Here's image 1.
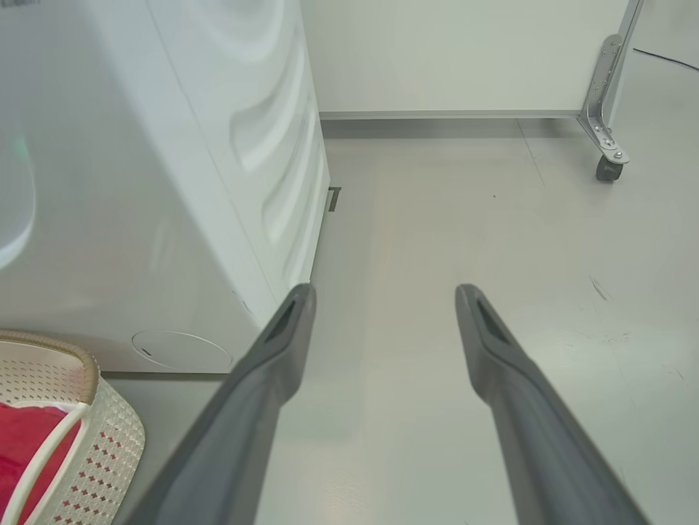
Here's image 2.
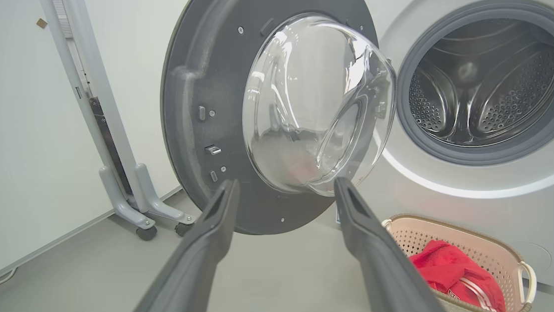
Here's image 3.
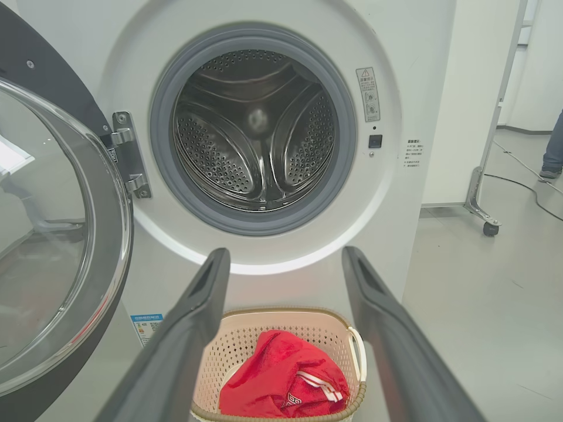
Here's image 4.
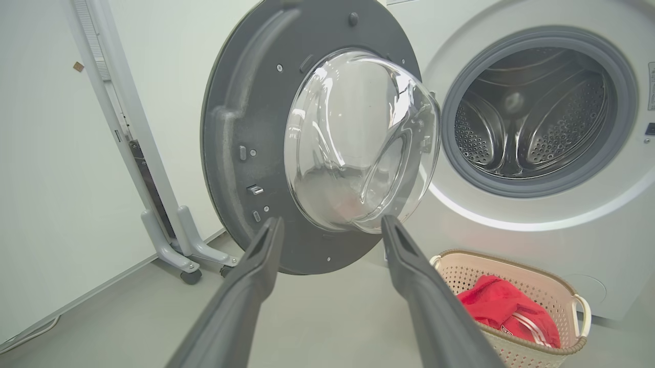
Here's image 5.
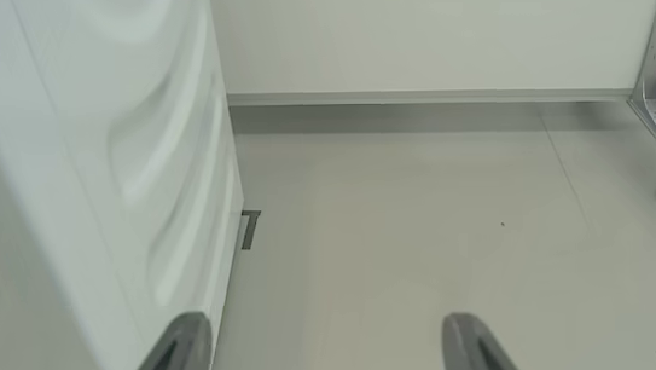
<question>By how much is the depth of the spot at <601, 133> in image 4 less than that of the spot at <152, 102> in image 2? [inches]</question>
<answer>15.7</answer>
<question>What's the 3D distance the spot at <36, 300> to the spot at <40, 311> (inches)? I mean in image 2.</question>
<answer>1.4</answer>
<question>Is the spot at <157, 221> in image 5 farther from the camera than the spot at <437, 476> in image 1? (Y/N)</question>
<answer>Y</answer>
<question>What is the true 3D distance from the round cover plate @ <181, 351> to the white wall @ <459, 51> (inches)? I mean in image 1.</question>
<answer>31.3</answer>
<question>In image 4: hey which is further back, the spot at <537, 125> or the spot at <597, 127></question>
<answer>spot at <537, 125></answer>
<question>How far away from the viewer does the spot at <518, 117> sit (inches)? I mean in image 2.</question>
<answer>18.6</answer>
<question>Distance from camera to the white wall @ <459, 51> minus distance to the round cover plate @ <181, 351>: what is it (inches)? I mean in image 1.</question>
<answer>13.4</answer>
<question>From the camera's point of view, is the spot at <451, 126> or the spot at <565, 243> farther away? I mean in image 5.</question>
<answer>spot at <451, 126></answer>
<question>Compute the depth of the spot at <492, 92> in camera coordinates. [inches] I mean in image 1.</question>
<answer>32.7</answer>
